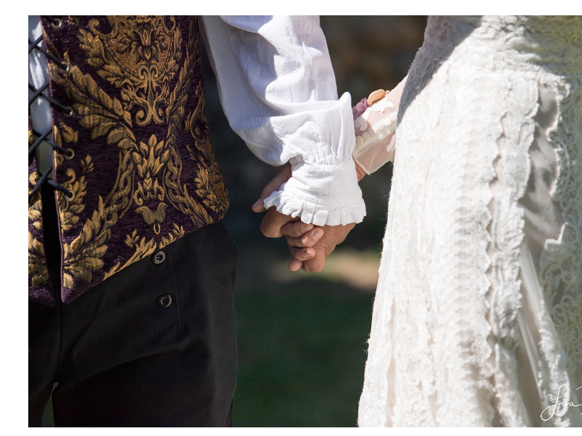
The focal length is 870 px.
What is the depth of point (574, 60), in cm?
109.7
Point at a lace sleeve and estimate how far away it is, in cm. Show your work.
Position in the image: (376, 128)
Endpoints: (366, 173), (404, 77)
Span in the image = sqrt((404 - 366)**2 + (173 - 77)**2) = 103 px
Actual span ~ 17.3 cm
Distance = focal length * actual span / span in the image = 870 * 17.3 / 103 = 146.1 cm
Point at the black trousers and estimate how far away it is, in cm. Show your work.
Position in the image: (143, 343)
Endpoints: (29, 410), (234, 283)
Span in the image = sqrt((234 - 29)**2 + (410 - 283)**2) = 241 px
Actual span ~ 34.9 cm
Distance = focal length * actual span / span in the image = 870 * 34.9 / 241 = 126.0 cm
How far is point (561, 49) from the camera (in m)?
1.09
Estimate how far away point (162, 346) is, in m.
1.27
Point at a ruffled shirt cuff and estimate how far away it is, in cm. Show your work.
Position in the image: (320, 194)
Endpoints: (267, 197), (362, 196)
Span in the image = sqrt((362 - 267)**2 + (197 - 196)**2) = 95 px
Actual span ~ 14.8 cm
Distance = focal length * actual span / span in the image = 870 * 14.8 / 95 = 135.5 cm
